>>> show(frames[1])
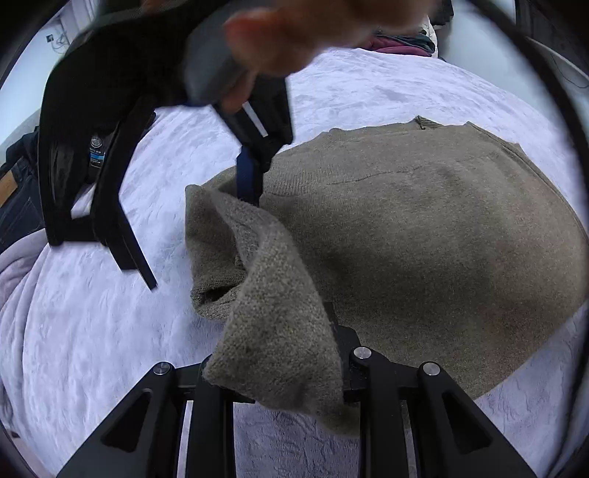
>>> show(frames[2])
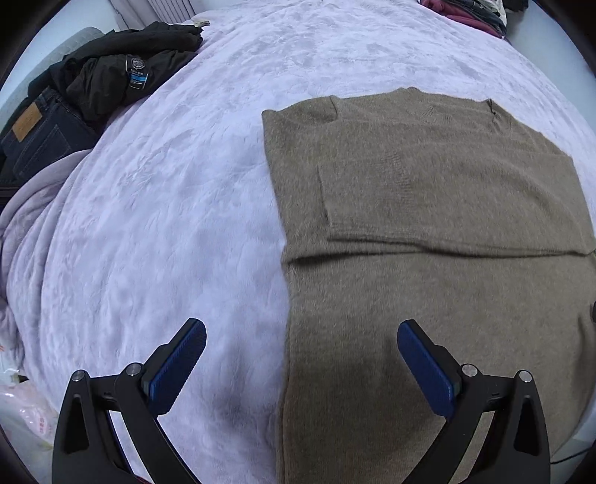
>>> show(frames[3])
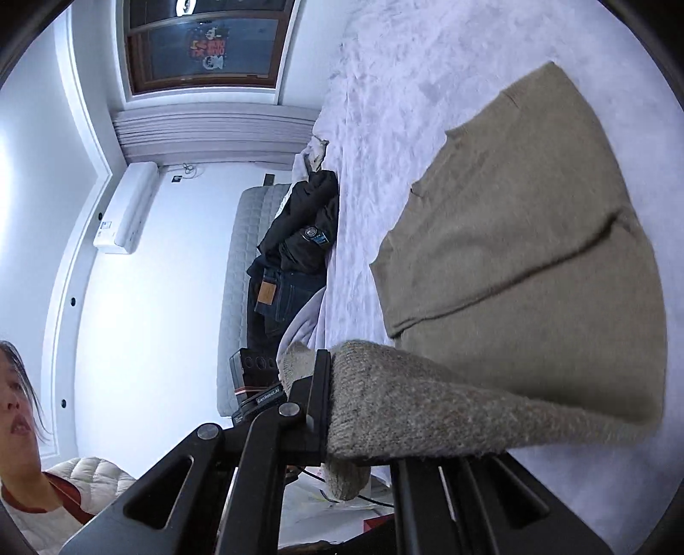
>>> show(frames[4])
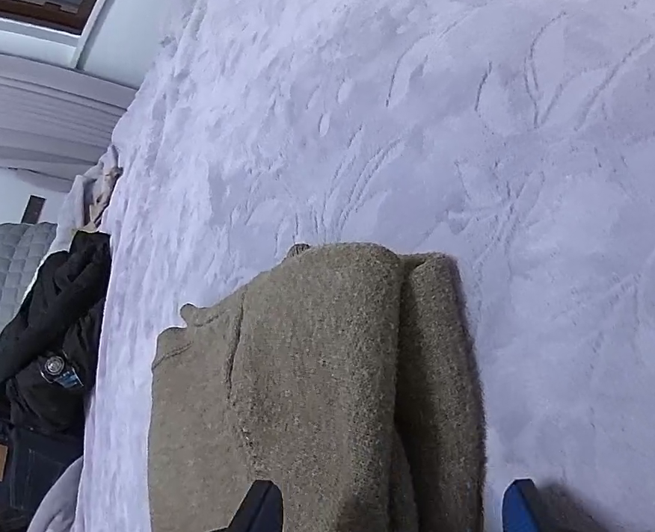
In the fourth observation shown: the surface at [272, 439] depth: 0.16 m
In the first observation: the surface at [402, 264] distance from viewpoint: 0.15 m
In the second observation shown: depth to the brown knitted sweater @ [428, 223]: 0.16 m
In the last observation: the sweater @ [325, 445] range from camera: 0.14 m
